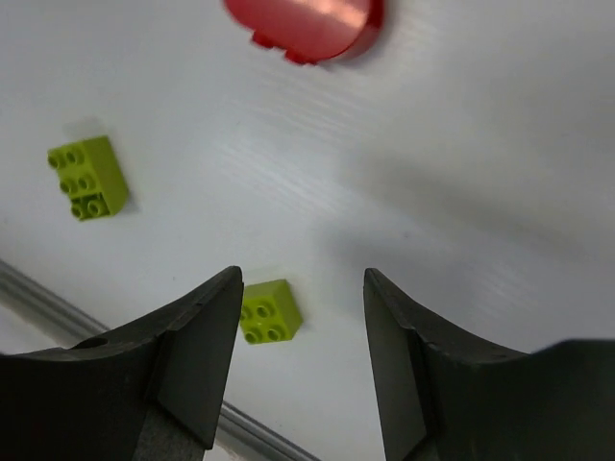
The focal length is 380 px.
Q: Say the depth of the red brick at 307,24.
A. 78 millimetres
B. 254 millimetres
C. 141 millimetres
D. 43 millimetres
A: C
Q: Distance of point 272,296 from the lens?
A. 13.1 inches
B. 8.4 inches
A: B
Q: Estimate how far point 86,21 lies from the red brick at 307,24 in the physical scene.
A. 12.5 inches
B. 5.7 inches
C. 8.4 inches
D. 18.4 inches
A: B
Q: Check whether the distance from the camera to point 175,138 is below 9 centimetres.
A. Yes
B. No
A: B
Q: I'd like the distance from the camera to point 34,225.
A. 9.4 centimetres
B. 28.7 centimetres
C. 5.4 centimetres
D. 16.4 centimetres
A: B
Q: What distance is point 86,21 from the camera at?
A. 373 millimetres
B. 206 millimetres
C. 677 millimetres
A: B
